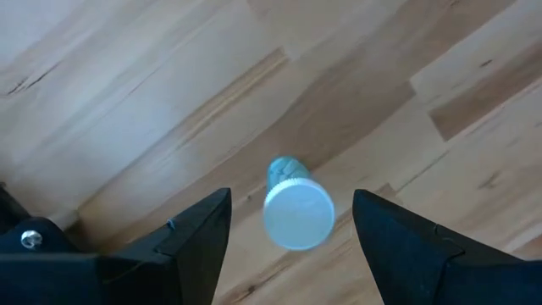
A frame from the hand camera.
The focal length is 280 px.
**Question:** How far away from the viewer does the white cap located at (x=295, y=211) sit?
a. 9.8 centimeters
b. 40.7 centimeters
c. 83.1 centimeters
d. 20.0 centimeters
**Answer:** a.

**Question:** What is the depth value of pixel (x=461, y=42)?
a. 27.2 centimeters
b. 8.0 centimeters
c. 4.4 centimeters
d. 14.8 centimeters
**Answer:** d.

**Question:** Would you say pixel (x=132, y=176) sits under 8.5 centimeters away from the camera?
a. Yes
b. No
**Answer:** b.

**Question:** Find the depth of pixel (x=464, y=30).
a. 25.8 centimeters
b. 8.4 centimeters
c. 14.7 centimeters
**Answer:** c.

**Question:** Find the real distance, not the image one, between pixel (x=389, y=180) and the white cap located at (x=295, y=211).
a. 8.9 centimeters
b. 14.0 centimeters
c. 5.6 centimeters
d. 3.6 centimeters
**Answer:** a.

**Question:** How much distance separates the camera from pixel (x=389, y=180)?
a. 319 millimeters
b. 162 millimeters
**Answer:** b.

